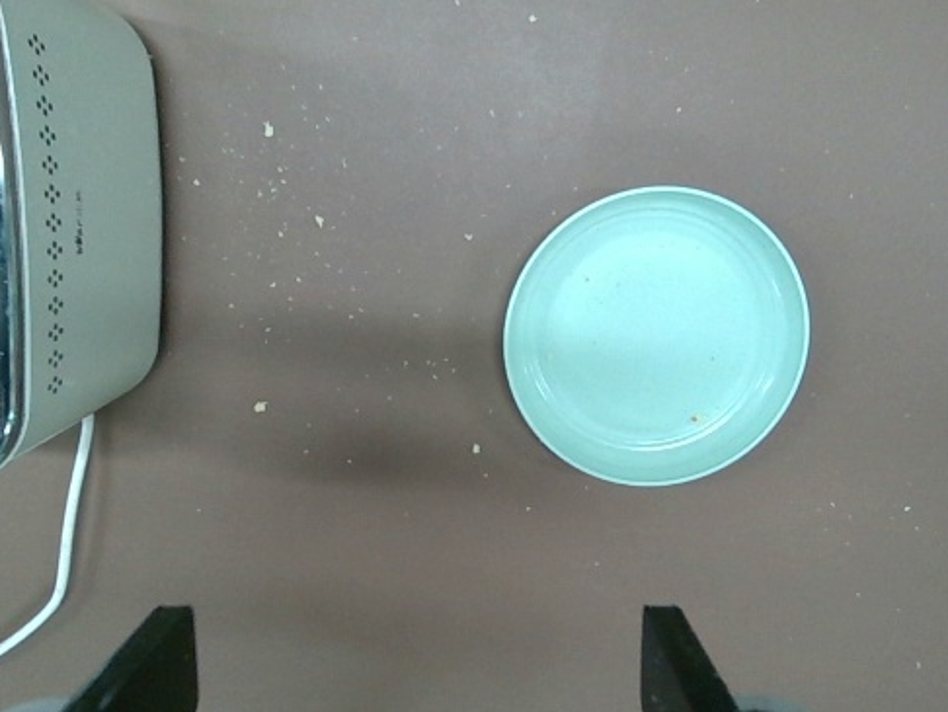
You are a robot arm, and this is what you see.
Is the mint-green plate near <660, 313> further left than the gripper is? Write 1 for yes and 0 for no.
0
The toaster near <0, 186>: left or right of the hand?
Left
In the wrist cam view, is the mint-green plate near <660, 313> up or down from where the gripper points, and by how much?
4.7 centimeters up
